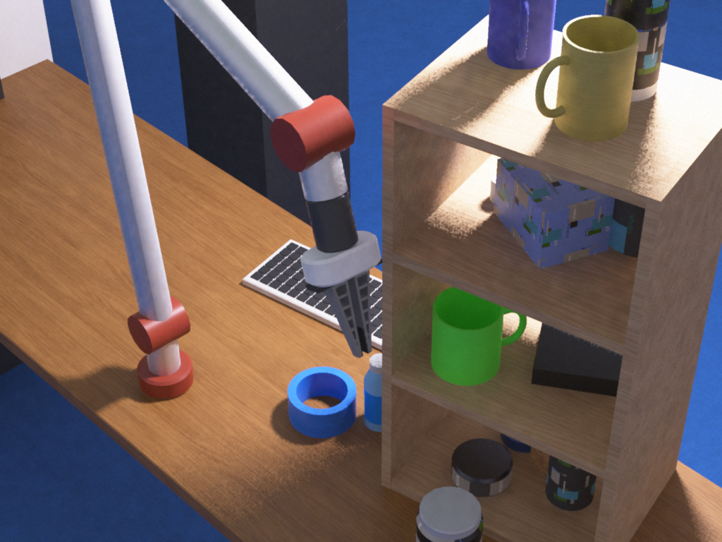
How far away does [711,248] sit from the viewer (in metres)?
1.667

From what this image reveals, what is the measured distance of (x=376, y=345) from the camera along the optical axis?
2157mm

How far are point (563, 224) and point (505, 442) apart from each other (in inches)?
18.67

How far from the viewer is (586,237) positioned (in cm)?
163.7

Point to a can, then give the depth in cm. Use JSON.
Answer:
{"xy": [481, 467], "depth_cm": 189.9}

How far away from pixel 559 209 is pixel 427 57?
259.5 cm

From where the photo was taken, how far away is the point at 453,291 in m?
1.789

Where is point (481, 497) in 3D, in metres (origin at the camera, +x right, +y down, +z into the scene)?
(0.167, 0.313, 1.903)

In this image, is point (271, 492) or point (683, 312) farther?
point (271, 492)

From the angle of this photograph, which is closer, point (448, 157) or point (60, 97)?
point (448, 157)

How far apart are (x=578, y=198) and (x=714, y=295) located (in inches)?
69.68

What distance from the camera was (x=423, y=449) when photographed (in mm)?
1973

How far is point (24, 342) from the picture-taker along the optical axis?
2.178 metres

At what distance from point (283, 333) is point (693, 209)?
2.771 feet

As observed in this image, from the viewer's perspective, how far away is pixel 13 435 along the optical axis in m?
2.938

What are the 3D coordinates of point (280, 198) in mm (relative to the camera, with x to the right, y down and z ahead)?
(-185, -166, 3167)

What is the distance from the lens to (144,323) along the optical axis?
1.993m

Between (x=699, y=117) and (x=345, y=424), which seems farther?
(x=345, y=424)
